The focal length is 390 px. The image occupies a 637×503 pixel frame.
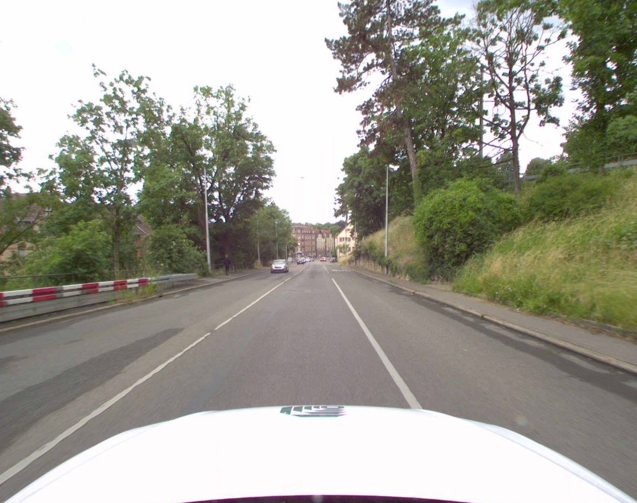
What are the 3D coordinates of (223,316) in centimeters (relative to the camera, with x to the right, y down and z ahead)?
(-250, 169, 1022)

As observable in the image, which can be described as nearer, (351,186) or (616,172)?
(616,172)

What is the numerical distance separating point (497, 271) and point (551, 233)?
23.8 feet

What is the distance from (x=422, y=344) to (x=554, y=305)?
4.59m

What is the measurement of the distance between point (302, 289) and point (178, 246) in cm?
1027

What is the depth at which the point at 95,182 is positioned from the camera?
20.9 meters

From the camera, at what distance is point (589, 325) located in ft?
26.3

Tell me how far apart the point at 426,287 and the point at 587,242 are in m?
6.62

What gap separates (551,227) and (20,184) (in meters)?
30.3

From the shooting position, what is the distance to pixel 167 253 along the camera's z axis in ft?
80.2

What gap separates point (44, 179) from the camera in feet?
92.5

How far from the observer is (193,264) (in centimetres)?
3006

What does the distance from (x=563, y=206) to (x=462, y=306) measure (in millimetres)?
10375

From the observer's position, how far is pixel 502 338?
24.5 feet

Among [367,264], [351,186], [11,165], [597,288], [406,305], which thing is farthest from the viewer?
[351,186]

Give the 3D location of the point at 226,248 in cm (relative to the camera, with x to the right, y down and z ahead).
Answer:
(-1021, -31, 4307)

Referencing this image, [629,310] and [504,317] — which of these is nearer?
[629,310]

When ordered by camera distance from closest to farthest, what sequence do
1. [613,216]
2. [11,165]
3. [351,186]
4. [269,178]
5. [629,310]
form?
[629,310]
[613,216]
[11,165]
[269,178]
[351,186]

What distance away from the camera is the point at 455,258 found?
19899 mm

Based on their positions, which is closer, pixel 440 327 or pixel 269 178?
pixel 440 327

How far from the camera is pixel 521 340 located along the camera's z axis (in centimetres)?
722

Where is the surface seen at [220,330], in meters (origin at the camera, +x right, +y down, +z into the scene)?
(-2.04, 1.63, 8.08)

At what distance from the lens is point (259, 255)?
6090 cm
